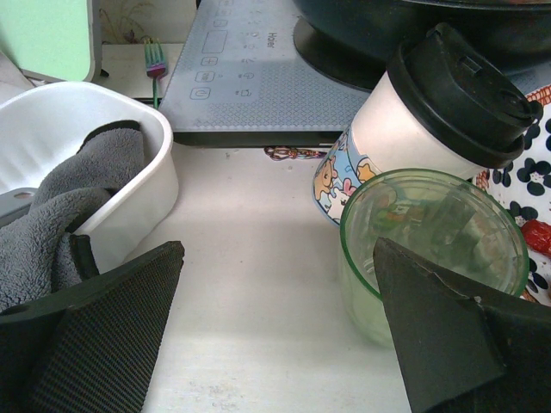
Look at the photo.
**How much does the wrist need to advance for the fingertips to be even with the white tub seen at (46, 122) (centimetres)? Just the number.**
16.8

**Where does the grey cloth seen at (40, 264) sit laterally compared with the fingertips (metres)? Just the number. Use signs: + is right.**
-0.105

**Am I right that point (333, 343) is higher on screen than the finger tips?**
no

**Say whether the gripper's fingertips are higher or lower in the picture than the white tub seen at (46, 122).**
lower

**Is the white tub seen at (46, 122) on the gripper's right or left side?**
left

